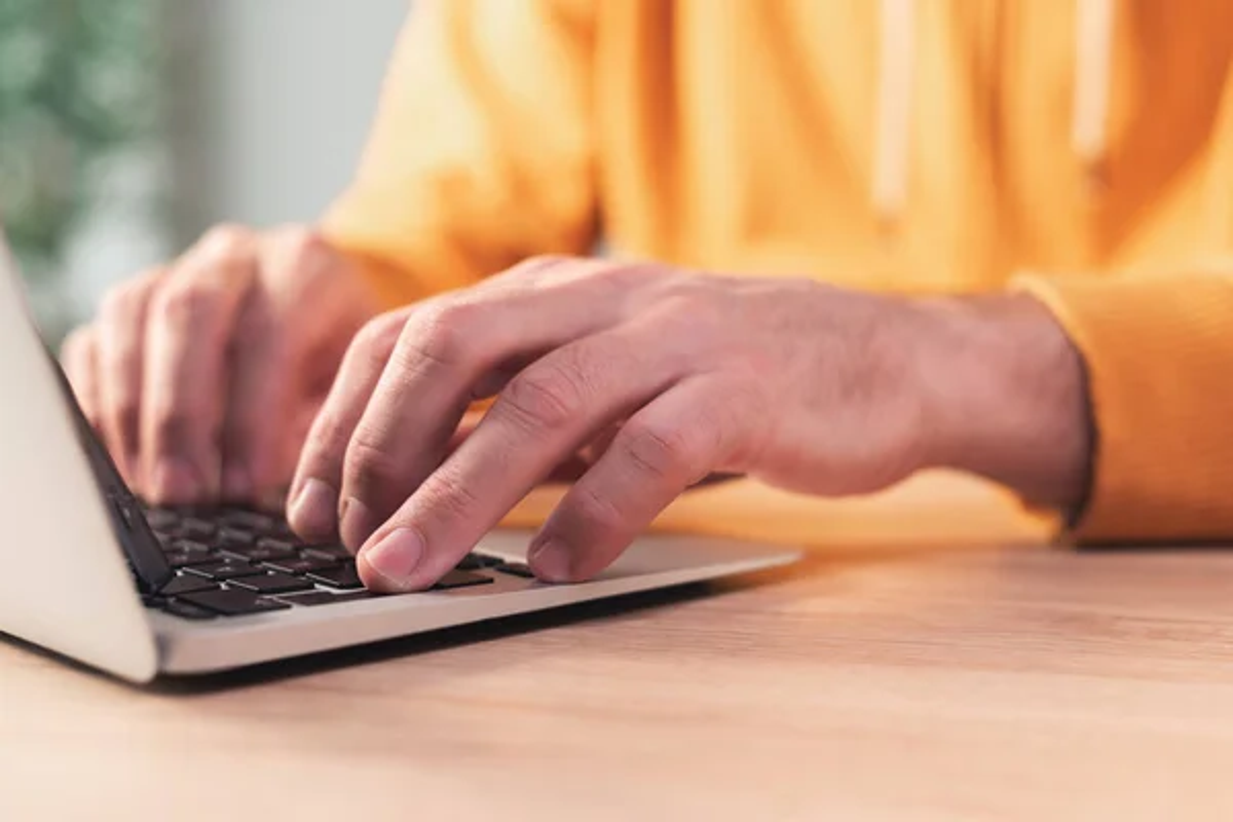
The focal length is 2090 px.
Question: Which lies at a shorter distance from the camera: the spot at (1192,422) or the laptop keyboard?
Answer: the laptop keyboard

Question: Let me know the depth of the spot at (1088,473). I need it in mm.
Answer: 785 millimetres from the camera.

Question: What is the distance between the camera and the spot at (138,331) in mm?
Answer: Roughly 893 millimetres.

